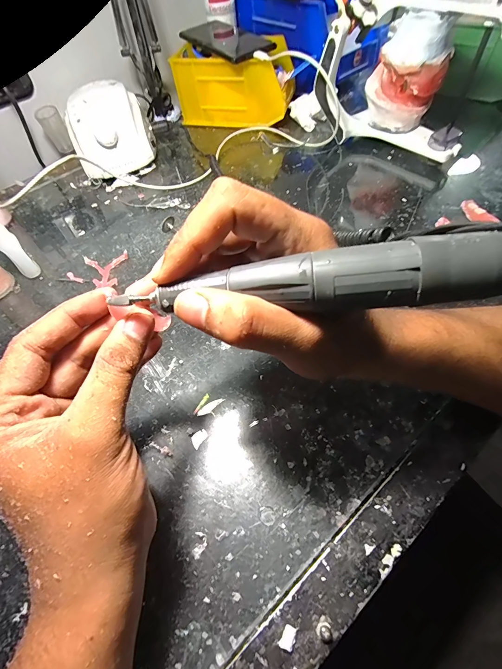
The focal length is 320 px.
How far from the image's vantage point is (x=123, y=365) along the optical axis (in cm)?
15.3

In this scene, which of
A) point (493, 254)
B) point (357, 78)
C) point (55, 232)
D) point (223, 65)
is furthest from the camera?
point (357, 78)

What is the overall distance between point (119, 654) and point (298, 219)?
20.1cm

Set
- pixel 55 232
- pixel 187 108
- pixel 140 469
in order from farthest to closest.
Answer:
pixel 187 108, pixel 55 232, pixel 140 469

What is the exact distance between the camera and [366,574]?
19.0 centimetres

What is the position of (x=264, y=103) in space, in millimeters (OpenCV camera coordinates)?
(20, -345, 471)

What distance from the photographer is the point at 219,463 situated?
0.755ft

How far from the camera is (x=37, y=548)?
131mm

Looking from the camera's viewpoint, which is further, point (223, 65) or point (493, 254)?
point (223, 65)

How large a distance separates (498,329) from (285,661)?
22.3 cm

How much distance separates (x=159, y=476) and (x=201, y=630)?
9.0cm

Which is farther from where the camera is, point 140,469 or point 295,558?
point 295,558

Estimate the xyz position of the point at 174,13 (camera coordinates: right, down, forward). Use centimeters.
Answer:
(-11.9, -50.2, 49.5)

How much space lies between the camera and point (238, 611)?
185mm

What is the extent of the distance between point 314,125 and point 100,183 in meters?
0.32

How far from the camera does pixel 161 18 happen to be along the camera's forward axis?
1.612ft

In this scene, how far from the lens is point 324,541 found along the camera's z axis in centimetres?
20.1

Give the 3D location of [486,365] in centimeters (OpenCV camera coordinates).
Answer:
(13.8, 1.8, 18.5)

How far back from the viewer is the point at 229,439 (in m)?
0.24

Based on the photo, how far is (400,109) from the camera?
39.5 centimetres

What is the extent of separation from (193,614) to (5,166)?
1.913 ft

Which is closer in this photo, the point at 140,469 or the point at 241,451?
the point at 140,469

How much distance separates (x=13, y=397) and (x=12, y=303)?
0.24 m
